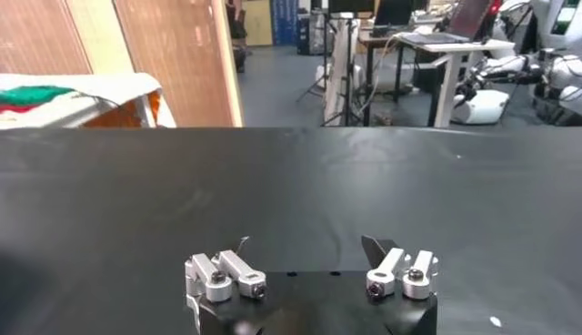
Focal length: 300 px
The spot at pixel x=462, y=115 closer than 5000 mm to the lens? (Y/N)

Y.

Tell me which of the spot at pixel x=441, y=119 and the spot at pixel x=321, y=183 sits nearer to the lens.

spot at pixel x=321, y=183

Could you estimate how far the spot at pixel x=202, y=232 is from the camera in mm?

337

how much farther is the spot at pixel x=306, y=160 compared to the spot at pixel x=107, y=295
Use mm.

195

